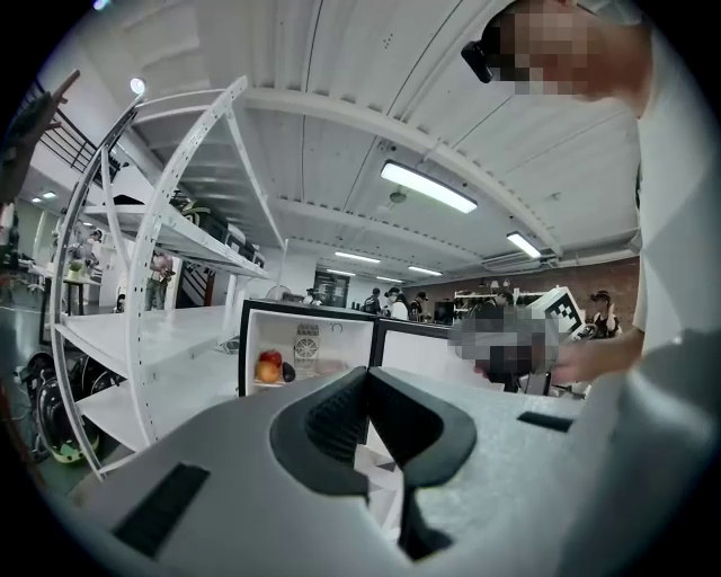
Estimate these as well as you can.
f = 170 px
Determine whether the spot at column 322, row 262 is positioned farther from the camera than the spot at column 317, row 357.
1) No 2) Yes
2)
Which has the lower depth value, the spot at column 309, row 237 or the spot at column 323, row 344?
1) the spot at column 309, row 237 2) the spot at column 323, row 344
2)
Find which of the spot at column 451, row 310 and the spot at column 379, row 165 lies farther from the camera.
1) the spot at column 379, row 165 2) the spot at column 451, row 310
2)
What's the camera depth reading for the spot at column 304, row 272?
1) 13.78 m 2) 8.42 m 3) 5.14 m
3)
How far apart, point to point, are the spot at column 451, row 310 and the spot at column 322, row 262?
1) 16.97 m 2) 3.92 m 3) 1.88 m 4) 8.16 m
2)
